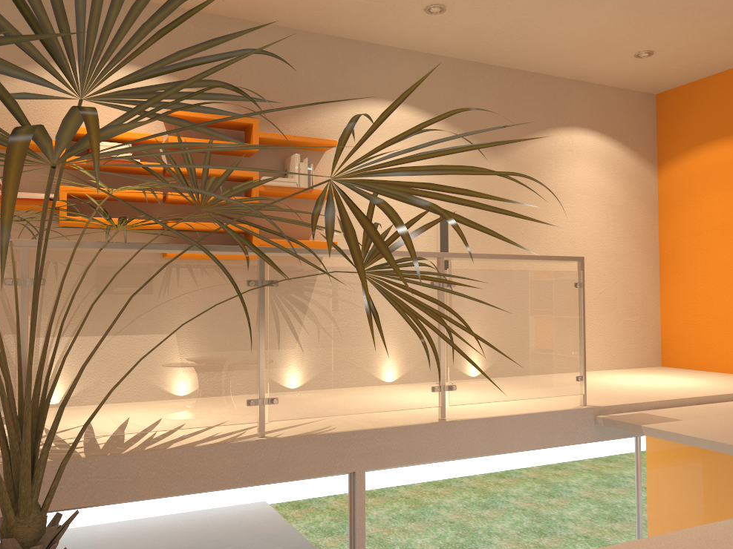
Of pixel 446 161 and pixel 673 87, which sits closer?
pixel 446 161

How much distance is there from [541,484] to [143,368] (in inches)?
91.4

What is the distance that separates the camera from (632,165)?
6.17 m

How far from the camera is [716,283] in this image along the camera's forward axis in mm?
5738

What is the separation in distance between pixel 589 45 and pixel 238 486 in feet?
13.6

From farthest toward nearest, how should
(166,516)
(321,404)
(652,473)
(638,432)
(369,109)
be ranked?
(369,109) → (652,473) → (638,432) → (321,404) → (166,516)

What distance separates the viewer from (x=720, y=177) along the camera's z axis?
5714 mm

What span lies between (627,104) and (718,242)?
151 centimetres

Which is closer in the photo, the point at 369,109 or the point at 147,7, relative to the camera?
the point at 147,7

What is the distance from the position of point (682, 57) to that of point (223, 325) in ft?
14.7

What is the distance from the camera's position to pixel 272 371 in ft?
10.2

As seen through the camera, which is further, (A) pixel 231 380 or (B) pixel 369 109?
(B) pixel 369 109

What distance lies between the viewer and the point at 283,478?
307 centimetres

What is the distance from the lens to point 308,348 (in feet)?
10.4

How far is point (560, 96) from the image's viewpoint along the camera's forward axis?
5.81m

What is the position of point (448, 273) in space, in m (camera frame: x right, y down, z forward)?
(0.44, -0.01, 3.55)

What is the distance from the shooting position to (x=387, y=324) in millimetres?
3376

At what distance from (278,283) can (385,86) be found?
8.18 feet

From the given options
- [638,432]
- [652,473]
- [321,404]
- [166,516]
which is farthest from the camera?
[652,473]

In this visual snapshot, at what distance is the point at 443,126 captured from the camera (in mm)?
5272

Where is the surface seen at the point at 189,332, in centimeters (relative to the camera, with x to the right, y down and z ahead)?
(-79, 26, 294)

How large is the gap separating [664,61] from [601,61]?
531mm

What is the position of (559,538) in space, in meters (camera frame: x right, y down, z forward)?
(1.12, 1.54, 3.82)
